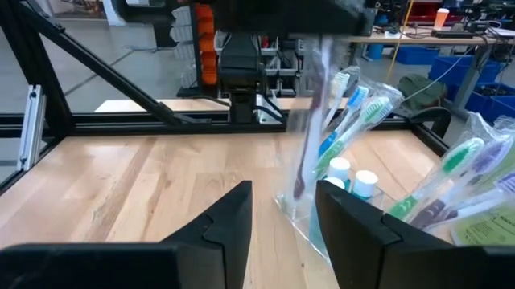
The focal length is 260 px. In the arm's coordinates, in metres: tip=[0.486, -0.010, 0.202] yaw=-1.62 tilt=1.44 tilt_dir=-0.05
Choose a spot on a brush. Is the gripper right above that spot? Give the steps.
Brush: pixel (492, 153)
Where the gripper would land: below the image
Offset right in the image ~ 0.141 m
Offset up in the image ~ 0.057 m
Image right, in the arm's axes = (cos(yaw), sin(yaw)) = (cos(-1.62), sin(-1.62)) = (-0.049, -0.999)
Image up, in the arm's axes = (-sin(yaw), cos(yaw)) = (0.999, -0.049)
Move = offset right * image right + offset up * image up = 0.141 * (-0.049, -0.999) + 0.057 * (0.999, -0.049) = (0.050, -0.144) m
New position = tip + move = (0.486, -0.010) + (0.050, -0.144) = (0.536, -0.154) m
Length of the move = sqrt(0.050**2 + (-0.144)**2) = 0.152 m
Lined up (within 0.02 m)? 0.152 >= 0.02, so no
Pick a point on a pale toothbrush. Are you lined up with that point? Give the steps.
Pale toothbrush: pixel (376, 111)
Where the gripper would land: below the image
Offset right in the image ~ 0.114 m
Offset up in the image ~ 0.172 m
Image right, in the arm's axes = (cos(yaw), sin(yaw)) = (cos(-1.62), sin(-1.62)) = (-0.049, -0.999)
Image up, in the arm's axes = (-sin(yaw), cos(yaw)) = (0.999, -0.049)
Move = offset right * image right + offset up * image up = 0.114 * (-0.049, -0.999) + 0.172 * (0.999, -0.049) = (0.166, -0.122) m
New position = tip + move = (0.486, -0.010) + (0.166, -0.122) = (0.652, -0.132) m
Length of the move = sqrt(0.166**2 + (-0.122)**2) = 0.206 m
Lined up (within 0.02 m)? 0.206 >= 0.02, so no
